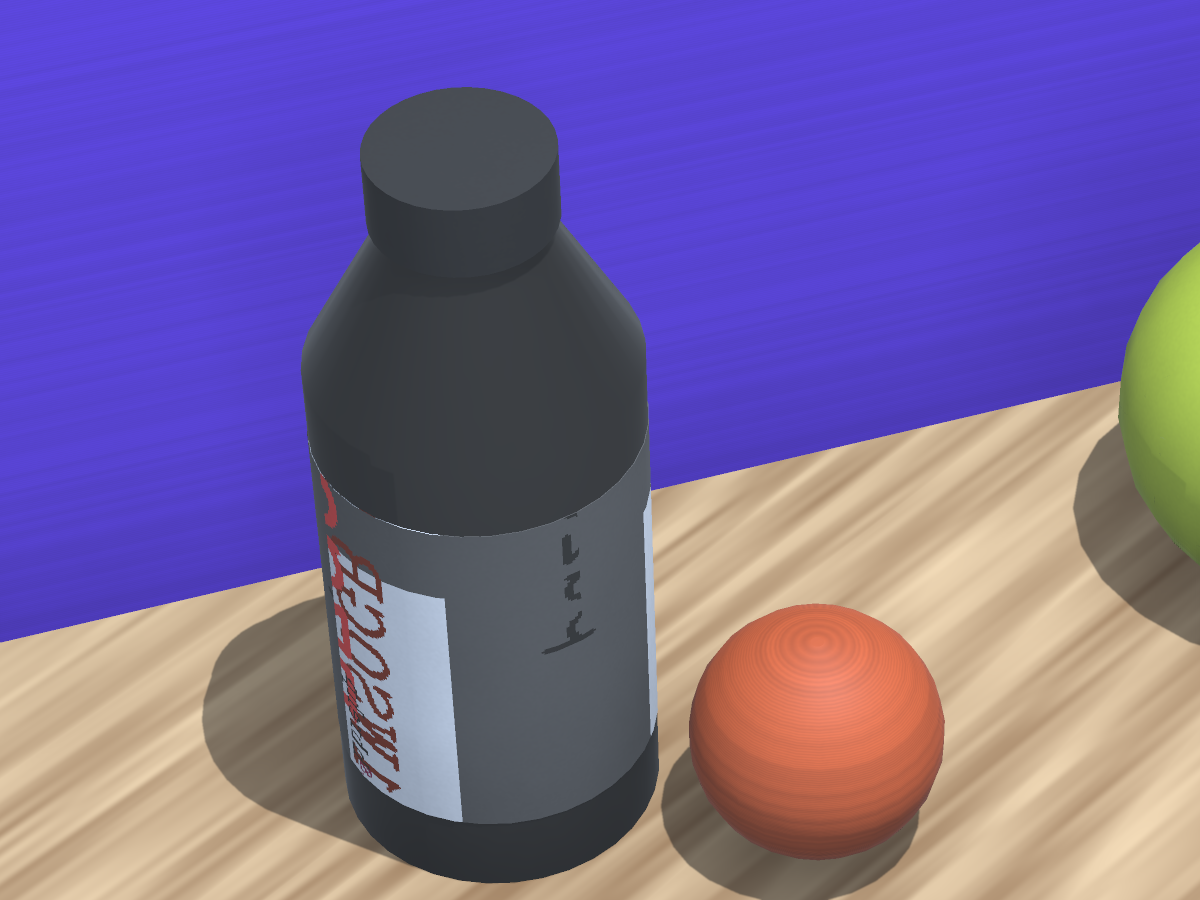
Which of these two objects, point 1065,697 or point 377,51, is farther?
point 1065,697

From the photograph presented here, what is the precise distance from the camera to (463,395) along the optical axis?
1.992ft

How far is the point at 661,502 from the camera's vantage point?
0.742 m

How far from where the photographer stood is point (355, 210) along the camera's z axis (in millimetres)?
680

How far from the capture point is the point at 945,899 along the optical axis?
66.9 centimetres

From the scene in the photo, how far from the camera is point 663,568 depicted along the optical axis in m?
0.729

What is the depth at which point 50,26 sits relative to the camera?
0.637 metres

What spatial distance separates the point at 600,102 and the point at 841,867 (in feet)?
0.447

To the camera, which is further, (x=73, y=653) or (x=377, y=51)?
(x=73, y=653)

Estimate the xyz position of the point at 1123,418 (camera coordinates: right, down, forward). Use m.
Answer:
(0.093, -0.006, 0.706)

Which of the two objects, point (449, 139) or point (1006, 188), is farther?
point (1006, 188)

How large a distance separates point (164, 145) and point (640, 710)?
0.123 m

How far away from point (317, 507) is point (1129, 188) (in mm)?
177

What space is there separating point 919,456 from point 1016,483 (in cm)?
1.9

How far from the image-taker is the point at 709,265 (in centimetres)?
71.2

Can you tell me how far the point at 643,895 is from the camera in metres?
0.671

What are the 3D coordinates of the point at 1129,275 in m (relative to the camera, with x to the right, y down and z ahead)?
(0.099, -0.033, 0.745)
